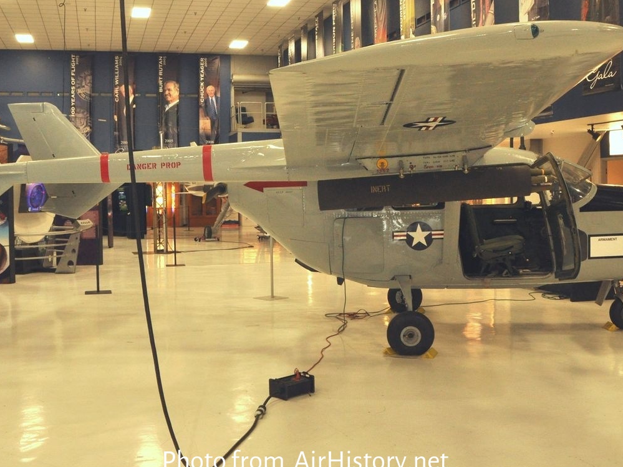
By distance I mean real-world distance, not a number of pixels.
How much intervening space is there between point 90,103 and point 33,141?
18.5m

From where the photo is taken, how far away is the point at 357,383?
202 inches

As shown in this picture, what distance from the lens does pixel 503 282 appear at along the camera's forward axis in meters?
6.33

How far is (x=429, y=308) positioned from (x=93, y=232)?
8.22 meters

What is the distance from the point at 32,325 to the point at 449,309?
5.35 m

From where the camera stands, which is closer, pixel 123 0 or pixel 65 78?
pixel 123 0

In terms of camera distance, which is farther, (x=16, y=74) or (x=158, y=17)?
(x=16, y=74)

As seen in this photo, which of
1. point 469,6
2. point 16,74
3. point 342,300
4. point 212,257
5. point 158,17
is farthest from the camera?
point 16,74

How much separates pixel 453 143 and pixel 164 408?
3661 millimetres

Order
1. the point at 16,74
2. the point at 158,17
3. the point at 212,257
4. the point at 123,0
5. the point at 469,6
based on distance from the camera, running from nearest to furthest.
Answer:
the point at 123,0
the point at 469,6
the point at 212,257
the point at 158,17
the point at 16,74

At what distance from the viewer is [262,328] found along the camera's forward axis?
7312 mm

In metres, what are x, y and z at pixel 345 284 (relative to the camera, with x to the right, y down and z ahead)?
(0.58, 0.87, 10.78)

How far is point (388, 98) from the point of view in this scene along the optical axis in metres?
4.18

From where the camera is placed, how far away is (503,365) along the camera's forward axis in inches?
222

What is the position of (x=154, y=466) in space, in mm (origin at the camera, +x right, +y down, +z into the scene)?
(-881, 1304, 3544)

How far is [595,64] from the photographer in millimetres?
3855

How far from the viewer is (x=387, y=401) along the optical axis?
4.67 m

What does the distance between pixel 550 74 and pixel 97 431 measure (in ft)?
12.2

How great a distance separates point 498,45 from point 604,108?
8.16 meters

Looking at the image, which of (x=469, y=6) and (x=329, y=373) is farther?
(x=469, y=6)

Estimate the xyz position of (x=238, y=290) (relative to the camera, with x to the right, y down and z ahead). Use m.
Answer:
(-1.21, 0.94, 10.38)

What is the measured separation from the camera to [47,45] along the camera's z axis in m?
24.4

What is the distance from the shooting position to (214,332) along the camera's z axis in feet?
23.4
